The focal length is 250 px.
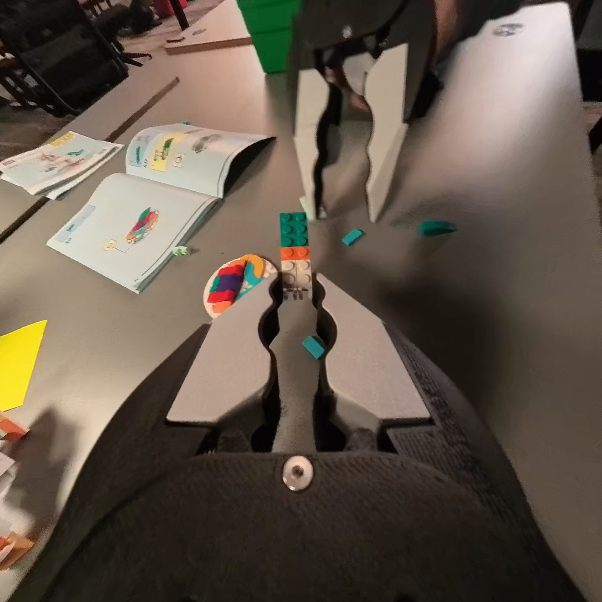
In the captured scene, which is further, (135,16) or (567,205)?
(135,16)

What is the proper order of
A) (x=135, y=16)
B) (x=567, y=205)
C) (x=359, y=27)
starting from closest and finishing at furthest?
(x=359, y=27), (x=567, y=205), (x=135, y=16)

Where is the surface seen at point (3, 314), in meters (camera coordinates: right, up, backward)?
(-0.291, -0.013, -0.247)

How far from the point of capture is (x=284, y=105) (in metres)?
0.350

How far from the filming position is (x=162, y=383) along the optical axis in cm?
7.2

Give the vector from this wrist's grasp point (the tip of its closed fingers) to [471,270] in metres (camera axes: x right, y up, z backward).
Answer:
(0.119, 0.007, -0.025)

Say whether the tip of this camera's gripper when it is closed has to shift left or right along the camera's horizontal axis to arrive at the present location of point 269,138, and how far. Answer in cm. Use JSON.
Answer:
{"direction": "left", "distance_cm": 3.9}

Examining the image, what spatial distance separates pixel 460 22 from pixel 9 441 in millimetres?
445

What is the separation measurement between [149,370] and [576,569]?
0.248 metres

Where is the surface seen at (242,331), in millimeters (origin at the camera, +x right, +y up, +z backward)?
(-21, -11, -91)

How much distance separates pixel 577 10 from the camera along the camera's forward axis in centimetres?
53.9

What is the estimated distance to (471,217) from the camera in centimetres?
19.9

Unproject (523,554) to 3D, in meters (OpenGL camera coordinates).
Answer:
(0.037, -0.042, -0.042)

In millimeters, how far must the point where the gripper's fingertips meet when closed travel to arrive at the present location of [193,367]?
89

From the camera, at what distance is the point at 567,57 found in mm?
275

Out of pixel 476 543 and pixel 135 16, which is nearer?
pixel 476 543

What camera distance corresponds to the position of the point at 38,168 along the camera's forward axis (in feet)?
1.240

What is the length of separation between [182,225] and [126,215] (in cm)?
8.4

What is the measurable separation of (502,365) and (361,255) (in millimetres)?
114

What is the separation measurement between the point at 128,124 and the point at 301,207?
0.411 m

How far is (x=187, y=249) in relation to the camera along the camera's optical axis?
0.774ft

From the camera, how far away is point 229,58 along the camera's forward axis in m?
0.482

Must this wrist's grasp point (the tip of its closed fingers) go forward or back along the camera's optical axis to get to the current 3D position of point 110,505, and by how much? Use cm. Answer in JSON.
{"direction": "back", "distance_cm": 10.3}

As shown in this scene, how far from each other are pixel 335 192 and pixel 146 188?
22.2 centimetres

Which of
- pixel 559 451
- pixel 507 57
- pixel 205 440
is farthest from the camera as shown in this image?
pixel 507 57

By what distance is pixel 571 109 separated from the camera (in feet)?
0.771

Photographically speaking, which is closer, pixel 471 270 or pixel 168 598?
pixel 168 598
